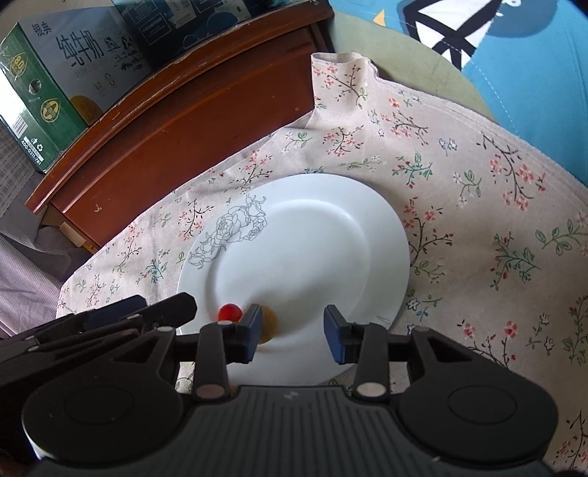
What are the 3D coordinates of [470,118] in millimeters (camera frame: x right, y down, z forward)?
(115, -83, 134)

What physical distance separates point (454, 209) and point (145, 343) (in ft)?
0.752

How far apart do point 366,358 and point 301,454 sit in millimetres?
39

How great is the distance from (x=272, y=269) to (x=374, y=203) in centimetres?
10.2

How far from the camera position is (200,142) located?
0.319 metres

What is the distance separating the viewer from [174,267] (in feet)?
0.940

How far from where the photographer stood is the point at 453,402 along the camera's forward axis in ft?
0.153

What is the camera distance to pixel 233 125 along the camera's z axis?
317mm

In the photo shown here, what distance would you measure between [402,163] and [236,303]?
0.200 m

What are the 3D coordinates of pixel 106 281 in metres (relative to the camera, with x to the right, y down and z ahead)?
(-0.267, 0.050, 0.329)

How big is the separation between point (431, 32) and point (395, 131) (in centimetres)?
12.3

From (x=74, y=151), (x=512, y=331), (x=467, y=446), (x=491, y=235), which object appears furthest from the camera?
(x=74, y=151)

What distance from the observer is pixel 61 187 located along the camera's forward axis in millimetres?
276

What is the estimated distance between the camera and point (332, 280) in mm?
204

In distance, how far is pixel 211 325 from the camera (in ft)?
0.309

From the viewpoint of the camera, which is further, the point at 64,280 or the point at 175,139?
the point at 64,280

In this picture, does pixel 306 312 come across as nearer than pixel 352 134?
Yes

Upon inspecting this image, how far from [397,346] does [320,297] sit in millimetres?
116

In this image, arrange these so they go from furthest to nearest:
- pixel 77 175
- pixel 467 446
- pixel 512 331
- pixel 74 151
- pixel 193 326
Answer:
pixel 77 175
pixel 74 151
pixel 193 326
pixel 512 331
pixel 467 446

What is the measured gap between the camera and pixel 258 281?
0.229 metres

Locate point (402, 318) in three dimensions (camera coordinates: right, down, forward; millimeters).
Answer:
(74, 48, 167)

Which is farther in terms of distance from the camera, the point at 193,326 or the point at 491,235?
the point at 193,326

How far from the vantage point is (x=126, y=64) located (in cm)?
33.3
